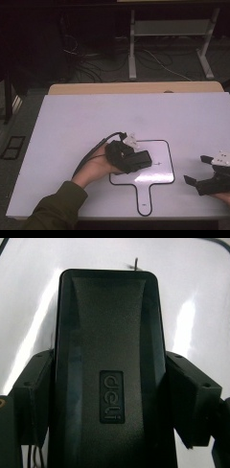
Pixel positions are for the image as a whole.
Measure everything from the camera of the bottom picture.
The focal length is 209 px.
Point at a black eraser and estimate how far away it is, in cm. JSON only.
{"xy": [107, 367], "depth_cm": 8.0}
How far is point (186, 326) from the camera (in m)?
0.130
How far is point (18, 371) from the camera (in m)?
0.120
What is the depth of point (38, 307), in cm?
13.3
